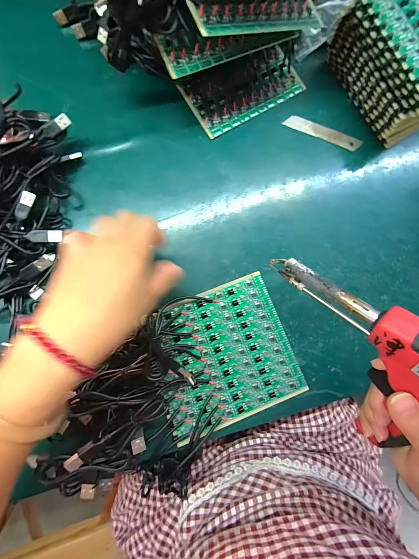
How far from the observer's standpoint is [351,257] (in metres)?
0.320

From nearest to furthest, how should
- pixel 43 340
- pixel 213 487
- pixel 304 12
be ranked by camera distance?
pixel 43 340 < pixel 304 12 < pixel 213 487

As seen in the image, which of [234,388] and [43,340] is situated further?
[234,388]

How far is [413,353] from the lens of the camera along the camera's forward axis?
176 millimetres

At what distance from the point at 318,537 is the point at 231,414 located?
0.115 m

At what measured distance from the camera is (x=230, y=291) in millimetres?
304

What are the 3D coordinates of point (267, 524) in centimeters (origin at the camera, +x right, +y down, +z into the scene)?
(5.2, 22.2, 23.8)

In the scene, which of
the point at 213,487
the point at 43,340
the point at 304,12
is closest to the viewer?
the point at 43,340

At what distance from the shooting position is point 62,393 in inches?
6.87

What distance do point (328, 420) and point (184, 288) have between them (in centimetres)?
27.5

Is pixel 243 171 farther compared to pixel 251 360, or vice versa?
pixel 243 171

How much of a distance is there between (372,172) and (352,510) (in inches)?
15.39

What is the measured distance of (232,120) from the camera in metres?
0.327

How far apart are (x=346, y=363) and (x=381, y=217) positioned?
0.598 ft

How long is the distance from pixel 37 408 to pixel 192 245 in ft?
0.674

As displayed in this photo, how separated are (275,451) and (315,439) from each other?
0.201ft

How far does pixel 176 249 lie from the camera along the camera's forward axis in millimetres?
300

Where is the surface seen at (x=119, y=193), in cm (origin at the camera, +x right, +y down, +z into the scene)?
(-10.9, -10.4, 31.9)

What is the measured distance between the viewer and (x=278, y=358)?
0.970 feet

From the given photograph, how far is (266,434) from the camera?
14.69 inches

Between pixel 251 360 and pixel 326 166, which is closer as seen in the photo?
pixel 251 360

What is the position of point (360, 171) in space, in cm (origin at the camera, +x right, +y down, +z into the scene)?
(19.0, -13.6, 33.1)

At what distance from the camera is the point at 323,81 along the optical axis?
1.129 feet
